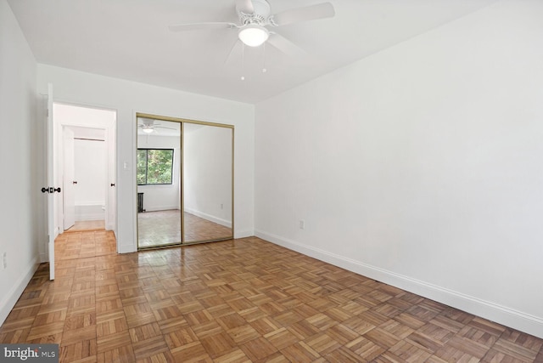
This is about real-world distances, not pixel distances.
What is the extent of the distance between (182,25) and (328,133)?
2082 millimetres

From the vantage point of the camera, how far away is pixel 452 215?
7.29ft

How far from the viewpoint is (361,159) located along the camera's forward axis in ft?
9.70

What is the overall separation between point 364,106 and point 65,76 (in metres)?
3.58

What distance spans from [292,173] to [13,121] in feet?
9.97

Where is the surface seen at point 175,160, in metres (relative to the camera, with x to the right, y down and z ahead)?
(-1.51, -0.33, 4.13)

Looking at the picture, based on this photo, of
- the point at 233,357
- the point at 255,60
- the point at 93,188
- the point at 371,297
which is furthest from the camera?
the point at 93,188

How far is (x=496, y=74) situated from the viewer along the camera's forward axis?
199cm

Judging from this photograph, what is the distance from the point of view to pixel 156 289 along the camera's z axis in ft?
8.13

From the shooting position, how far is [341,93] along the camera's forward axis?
3180 millimetres

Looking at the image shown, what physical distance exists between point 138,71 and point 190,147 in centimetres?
128

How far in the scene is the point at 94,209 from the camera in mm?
6109

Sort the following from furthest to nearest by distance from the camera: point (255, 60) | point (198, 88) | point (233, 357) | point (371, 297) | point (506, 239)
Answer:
1. point (198, 88)
2. point (255, 60)
3. point (371, 297)
4. point (506, 239)
5. point (233, 357)

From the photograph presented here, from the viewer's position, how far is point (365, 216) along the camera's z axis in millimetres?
2906

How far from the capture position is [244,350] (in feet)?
5.34

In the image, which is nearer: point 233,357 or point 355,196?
point 233,357

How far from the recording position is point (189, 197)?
4.26 meters

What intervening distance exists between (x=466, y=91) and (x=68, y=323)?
3515 millimetres

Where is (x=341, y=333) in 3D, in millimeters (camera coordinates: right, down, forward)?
(484, 1050, 1826)

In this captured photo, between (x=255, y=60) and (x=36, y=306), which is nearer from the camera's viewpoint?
(x=36, y=306)

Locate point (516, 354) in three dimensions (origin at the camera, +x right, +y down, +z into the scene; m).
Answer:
(1.52, 1.07, 1.64)

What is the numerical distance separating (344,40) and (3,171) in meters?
3.01
